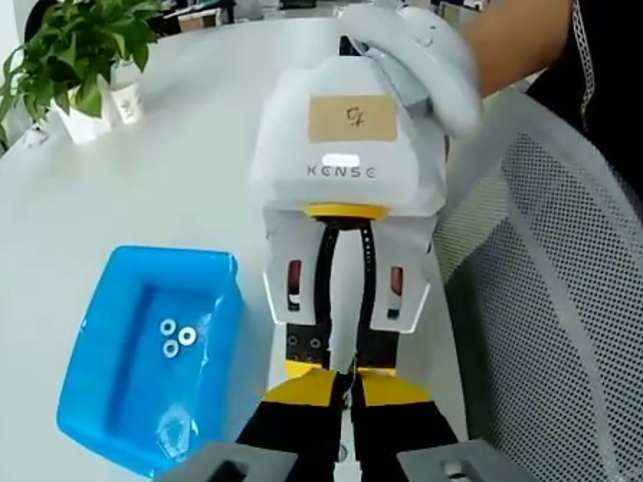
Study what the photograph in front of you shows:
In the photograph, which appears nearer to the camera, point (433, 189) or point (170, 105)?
point (433, 189)

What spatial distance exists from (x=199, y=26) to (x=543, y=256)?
3.292m

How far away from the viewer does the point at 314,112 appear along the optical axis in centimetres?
8.5

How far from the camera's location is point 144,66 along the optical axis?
0.451 meters

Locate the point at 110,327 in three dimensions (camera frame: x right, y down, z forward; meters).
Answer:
(-0.178, 0.072, 0.201)

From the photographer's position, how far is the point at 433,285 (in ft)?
0.839

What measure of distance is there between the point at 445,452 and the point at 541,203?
241 millimetres

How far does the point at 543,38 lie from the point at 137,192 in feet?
1.577

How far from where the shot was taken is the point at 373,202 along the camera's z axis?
8.9cm

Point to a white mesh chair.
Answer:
[570,321]

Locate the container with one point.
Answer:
(97, 364)

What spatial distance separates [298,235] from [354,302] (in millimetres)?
117

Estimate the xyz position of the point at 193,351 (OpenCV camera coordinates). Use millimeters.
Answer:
(-103, 88, 217)

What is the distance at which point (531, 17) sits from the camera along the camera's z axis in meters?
0.150

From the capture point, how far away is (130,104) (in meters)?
0.467

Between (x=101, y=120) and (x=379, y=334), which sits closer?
(x=379, y=334)

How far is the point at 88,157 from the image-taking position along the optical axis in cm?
42.5

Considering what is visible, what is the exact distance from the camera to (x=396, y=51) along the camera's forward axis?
81 millimetres

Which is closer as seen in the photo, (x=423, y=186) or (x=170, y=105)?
(x=423, y=186)
